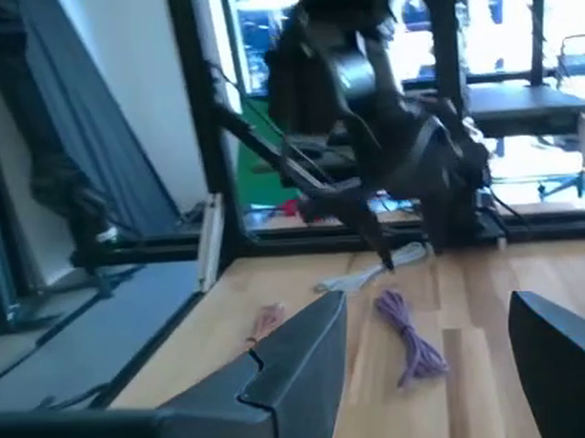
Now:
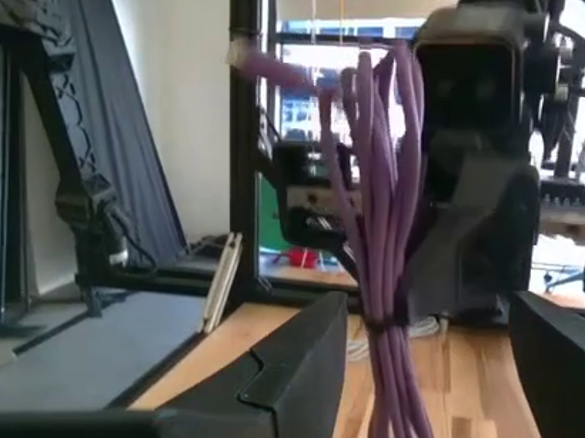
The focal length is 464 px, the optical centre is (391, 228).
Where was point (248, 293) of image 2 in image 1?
[239, 248]
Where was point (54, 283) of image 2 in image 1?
[61, 271]
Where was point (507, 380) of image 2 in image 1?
[493, 289]
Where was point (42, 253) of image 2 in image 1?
[40, 244]
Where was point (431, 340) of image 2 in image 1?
[419, 264]
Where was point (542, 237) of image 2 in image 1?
moved
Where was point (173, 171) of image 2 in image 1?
[151, 143]
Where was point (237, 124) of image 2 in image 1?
[191, 83]
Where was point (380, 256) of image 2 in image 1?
moved
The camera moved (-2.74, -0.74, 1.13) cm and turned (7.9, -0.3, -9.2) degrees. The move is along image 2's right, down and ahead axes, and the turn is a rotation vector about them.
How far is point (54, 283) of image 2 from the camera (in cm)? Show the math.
Match in image 1: (61, 271)
Lens distortion: small
Corrected for the turn = (61, 271) rotated by (-7.9, 0.3, 9.2) degrees = (52, 282)
Parallax in x = 52 - 54 = -2 px, too small to triangulate
Depth by eye ≈ 268.4 cm
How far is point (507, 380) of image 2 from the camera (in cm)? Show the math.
Match in image 1: (493, 289)
Lens distortion: small
Corrected for the turn = (493, 289) rotated by (-7.9, 0.3, 9.2) degrees = (482, 372)
Parallax in x = 482 - 507 = -25 px
Pixels from centre = 482 - 391 = 91 px
Depth = (focal length × move right - pixels from centre × move ahead) / parallax = (464 × (-2.74) - 91 × 1.13) / (-25) = (-1271.36 - 102.83) / (-25) = -1374.19 / (-25) = 55.0 cm
